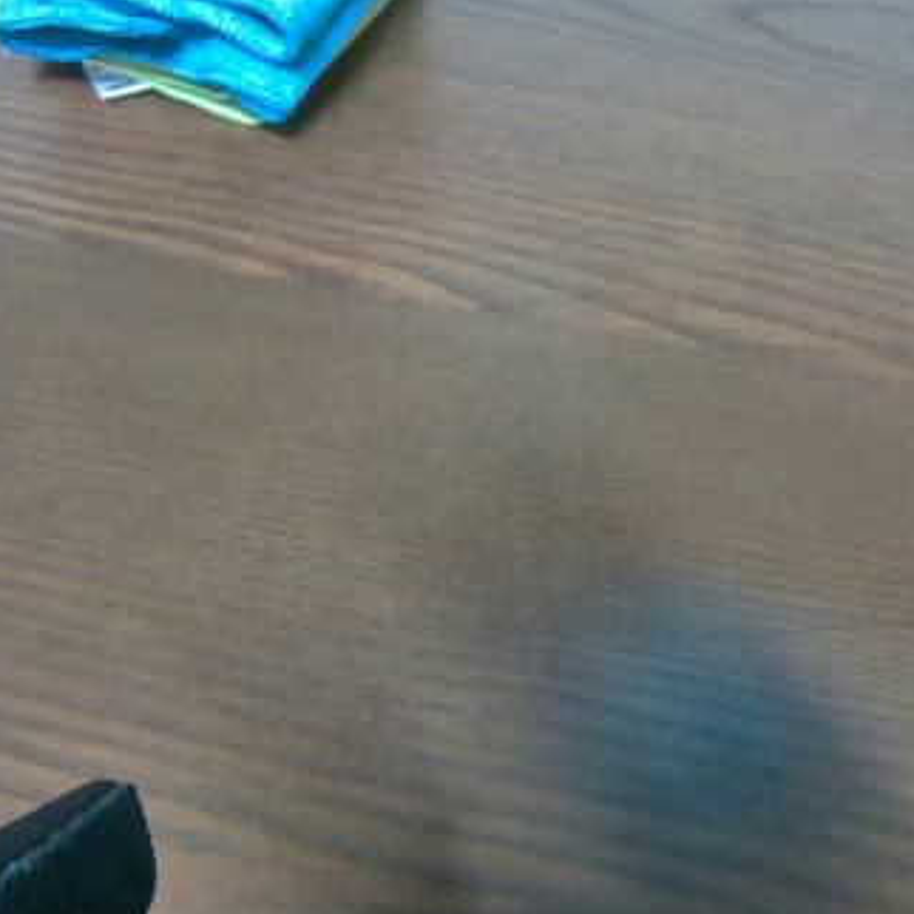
My fingers need to get to the cloth at 248,46. Left or right, up or down, forward or back, by how much each, in centimetres?
11.3 centimeters left, 7.6 centimeters up and 29.2 centimeters forward
